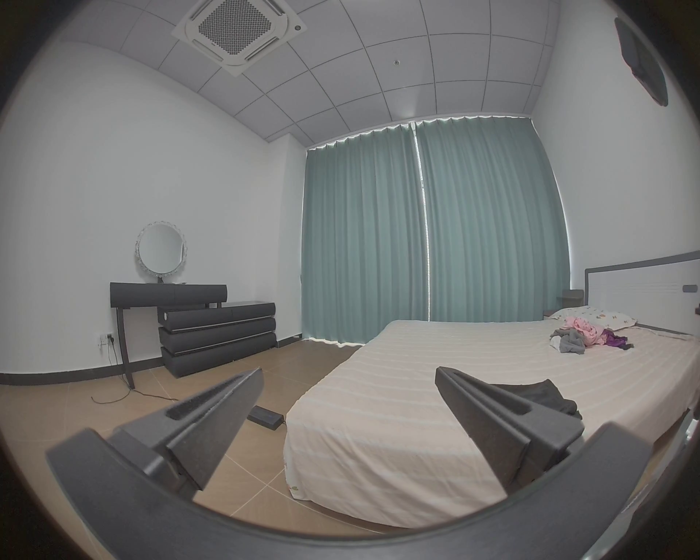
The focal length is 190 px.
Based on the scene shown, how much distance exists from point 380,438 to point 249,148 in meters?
3.098

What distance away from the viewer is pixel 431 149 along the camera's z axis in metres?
1.921

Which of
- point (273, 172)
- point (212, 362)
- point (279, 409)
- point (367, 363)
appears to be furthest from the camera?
point (273, 172)

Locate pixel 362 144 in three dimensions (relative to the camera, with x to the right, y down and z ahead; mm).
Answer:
(185, -1887, 2281)

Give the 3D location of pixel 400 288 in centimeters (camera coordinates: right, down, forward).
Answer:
(57.5, 9.1, 207.2)

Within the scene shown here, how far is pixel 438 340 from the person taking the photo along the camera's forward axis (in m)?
1.044

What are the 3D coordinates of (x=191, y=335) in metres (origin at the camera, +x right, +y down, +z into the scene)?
(-1.290, 0.456, 1.244)

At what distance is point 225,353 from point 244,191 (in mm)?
1907

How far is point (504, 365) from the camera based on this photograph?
58.5 cm

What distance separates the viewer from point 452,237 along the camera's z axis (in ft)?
6.060

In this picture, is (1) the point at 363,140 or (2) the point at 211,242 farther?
(1) the point at 363,140

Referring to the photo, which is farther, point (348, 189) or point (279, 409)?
point (348, 189)

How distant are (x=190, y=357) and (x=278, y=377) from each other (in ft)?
2.480

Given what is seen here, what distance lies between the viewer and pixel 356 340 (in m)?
2.266

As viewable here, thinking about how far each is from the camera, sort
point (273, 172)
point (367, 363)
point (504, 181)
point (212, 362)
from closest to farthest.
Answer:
point (367, 363) → point (212, 362) → point (504, 181) → point (273, 172)

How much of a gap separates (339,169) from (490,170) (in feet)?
6.306

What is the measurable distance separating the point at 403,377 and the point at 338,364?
122.9cm

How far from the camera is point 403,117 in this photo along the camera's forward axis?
1942 millimetres

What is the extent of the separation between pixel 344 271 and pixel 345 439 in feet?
6.705

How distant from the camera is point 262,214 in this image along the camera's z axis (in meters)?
2.287

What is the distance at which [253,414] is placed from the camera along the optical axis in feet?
2.692

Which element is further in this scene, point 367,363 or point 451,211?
point 451,211

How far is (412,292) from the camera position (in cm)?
200.7
